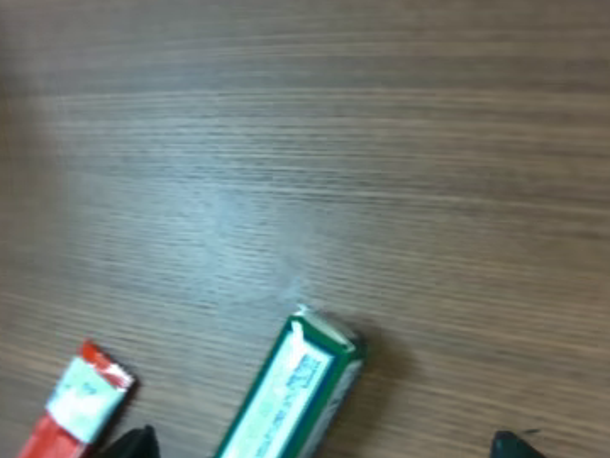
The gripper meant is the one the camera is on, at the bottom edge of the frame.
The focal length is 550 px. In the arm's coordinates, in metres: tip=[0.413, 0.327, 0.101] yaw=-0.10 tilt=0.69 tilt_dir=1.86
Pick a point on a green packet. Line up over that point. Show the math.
Green packet: pixel (310, 372)
Where the gripper would land: (411, 410)
Error right in the image ≈ -0.026 m
Error up in the image ≈ 0.012 m
Image right, in the arm's axes = (cos(yaw), sin(yaw)) = (cos(-0.10), sin(-0.10)) = (0.995, -0.100)
Image up, in the arm's axes = (-sin(yaw), cos(yaw)) = (0.100, 0.995)
Move = error right × image right + error up × image up = -0.026 × (0.995, -0.100) + 0.012 × (0.100, 0.995) = (-0.025, 0.015) m
Goal = tip + move = (0.413, 0.327) + (-0.025, 0.015) = (0.388, 0.342) m
Length of the move = √((-0.025)² + 0.015²) = 0.029 m
Lined up already (within 0.02 m)? 0.029 ≥ 0.02, so no
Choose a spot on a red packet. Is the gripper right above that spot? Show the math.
Red packet: pixel (95, 384)
Where the gripper would land: (411, 410)
Error right in the image ≈ -0.133 m
Error up in the image ≈ 0.006 m
Image right, in the arm's axes = (cos(yaw), sin(yaw)) = (cos(-0.10), sin(-0.10)) = (0.995, -0.100)
Image up, in the arm's axes = (-sin(yaw), cos(yaw)) = (0.100, 0.995)
Move = error right × image right + error up × image up = -0.133 × (0.995, -0.100) + 0.006 × (0.100, 0.995) = (-0.132, 0.019) m
Goal = tip + move = (0.413, 0.327) + (-0.132, 0.019) = (0.281, 0.346) m
Length of the move = √((-0.132)² + 0.019²) = 0.133 m
Lined up (within 0.02 m)? 0.133 ≥ 0.02, so no
